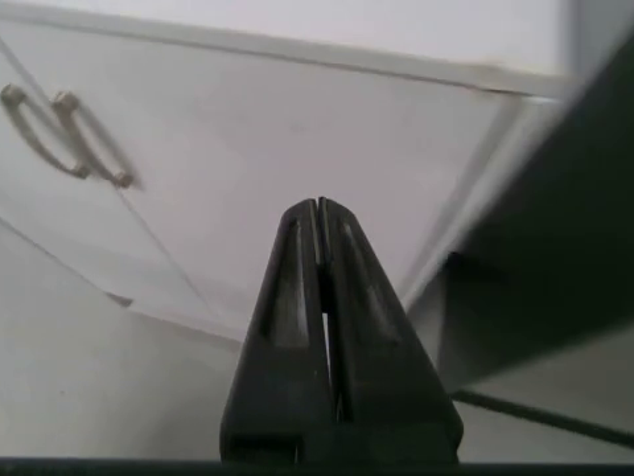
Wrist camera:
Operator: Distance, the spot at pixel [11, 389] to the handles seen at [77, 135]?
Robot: About 42.4 inches.
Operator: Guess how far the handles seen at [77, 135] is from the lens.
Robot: About 11.8 inches from the camera.
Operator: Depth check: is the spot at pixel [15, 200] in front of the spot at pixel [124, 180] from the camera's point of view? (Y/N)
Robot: N
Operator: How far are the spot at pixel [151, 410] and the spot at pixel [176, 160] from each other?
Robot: ~35.8 inches
